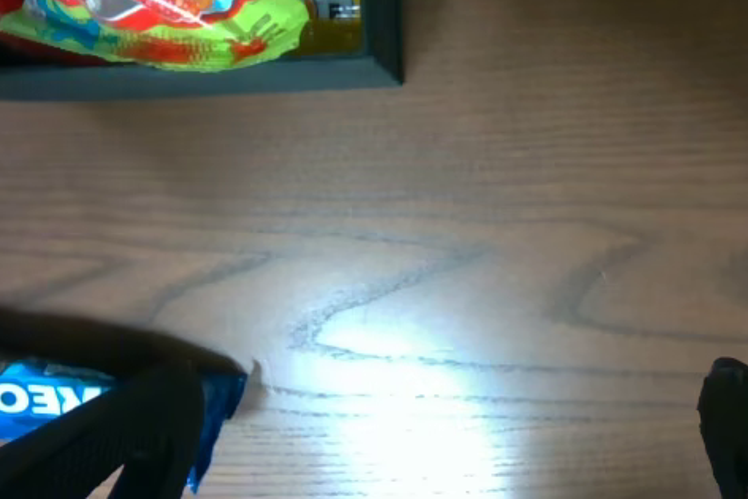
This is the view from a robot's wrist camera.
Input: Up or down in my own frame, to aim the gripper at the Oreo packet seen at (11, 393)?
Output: down
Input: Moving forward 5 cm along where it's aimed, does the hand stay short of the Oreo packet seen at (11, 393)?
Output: yes
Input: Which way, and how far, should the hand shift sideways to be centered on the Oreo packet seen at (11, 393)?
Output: left: 21.4 cm
